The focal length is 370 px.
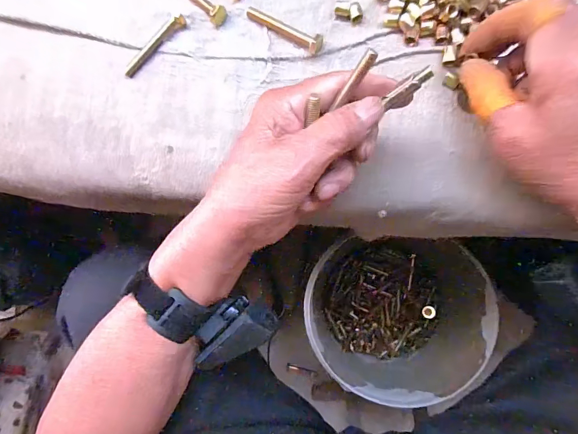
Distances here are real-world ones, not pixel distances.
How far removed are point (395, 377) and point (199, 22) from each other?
2.182 ft

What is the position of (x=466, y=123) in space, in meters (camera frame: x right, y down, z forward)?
(0.125, -0.064, 0.269)

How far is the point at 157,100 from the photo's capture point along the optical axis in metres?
0.31

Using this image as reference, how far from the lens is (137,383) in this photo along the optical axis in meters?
0.25

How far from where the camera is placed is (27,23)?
12.81 inches

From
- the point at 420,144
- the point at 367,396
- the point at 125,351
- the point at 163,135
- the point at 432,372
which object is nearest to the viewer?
the point at 125,351

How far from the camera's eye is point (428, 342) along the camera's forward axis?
2.265ft

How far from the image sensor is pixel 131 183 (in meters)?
0.32

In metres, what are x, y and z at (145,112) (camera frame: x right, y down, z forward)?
(-0.118, -0.084, 0.306)

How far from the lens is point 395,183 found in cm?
28.5

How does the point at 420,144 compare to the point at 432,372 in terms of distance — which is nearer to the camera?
the point at 420,144

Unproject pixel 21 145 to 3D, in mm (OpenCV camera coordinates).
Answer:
(-235, -61, 323)

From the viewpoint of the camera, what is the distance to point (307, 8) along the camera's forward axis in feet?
0.98

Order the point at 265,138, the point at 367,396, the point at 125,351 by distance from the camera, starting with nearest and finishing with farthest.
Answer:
the point at 265,138 → the point at 125,351 → the point at 367,396

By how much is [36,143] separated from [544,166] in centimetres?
38.1

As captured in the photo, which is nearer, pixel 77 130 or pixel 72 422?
pixel 72 422

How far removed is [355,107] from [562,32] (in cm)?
10.7

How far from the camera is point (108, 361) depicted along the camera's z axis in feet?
0.81

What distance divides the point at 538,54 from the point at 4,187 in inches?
16.67

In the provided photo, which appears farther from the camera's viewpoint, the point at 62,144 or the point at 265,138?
the point at 62,144

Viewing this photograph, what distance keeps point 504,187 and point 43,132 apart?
36.8 centimetres

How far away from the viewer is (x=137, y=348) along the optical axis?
0.805ft

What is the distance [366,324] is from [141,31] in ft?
1.95
